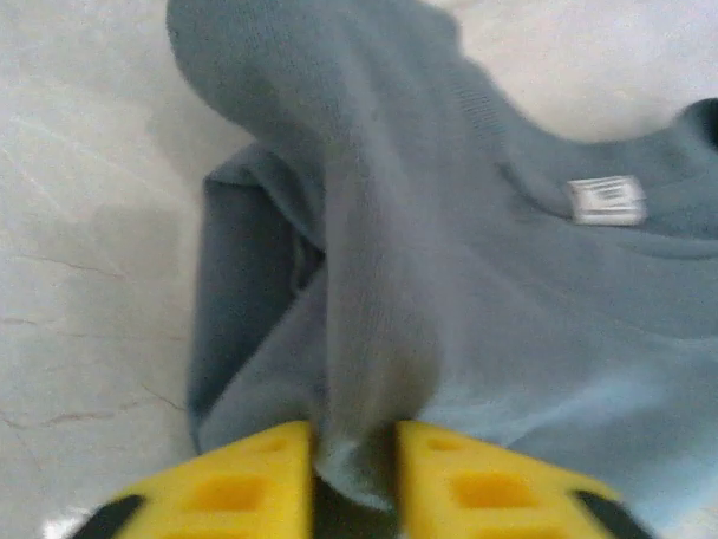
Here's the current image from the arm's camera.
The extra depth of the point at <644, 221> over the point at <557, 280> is 29 mm.
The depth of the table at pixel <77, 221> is 120 mm.
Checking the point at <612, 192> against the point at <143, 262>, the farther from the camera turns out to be the point at <612, 192>.
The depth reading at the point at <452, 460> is 73 mm.
